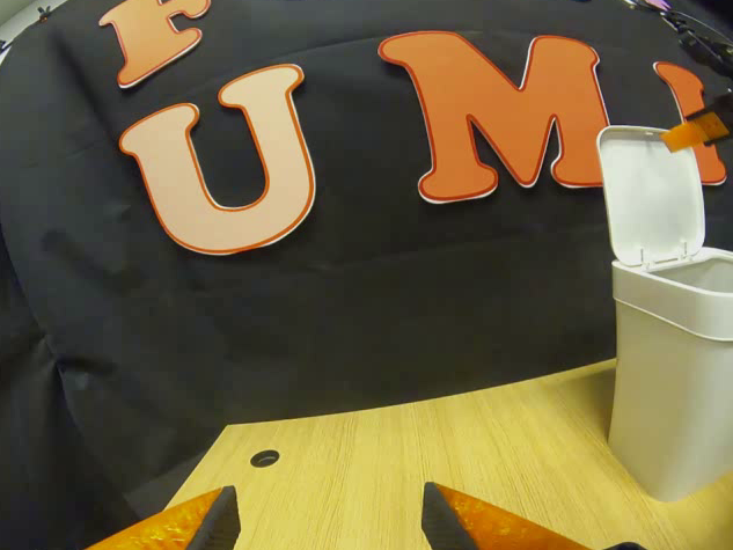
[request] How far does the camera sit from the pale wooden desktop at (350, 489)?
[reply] It's about 7.8 inches away.
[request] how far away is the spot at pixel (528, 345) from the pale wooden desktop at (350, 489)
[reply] Somewhere around 6.5 inches.
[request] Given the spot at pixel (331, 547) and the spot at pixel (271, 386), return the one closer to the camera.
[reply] The spot at pixel (331, 547) is nearer.
